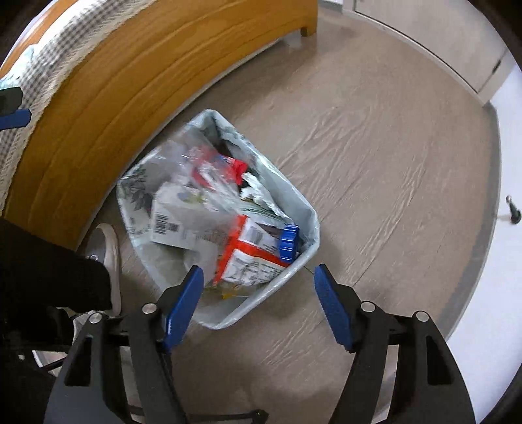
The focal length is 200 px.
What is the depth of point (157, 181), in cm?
31.5
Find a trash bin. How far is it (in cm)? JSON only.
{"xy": [303, 261], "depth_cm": 21.0}
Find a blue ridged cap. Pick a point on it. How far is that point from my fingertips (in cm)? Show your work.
Where the fingertips would meet: at (261, 271), depth ≈ 12.9 cm
Blue ridged cap: at (288, 243), depth ≈ 25.6 cm
Ahead = object depth - fingertip depth = 25.6 - 12.9 = 12.7 cm
Right of the fingertips ≈ 3.7 cm
Down from the fingertips ≈ -0.2 cm
Distance = sqrt(ahead^2 + right^2 + down^2) = sqrt(12.7^2 + 3.7^2 + (-0.2)^2) = 13.2 cm
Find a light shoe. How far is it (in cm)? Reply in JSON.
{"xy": [109, 248], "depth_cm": 42.8}
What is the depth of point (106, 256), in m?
0.42
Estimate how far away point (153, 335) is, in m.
0.06
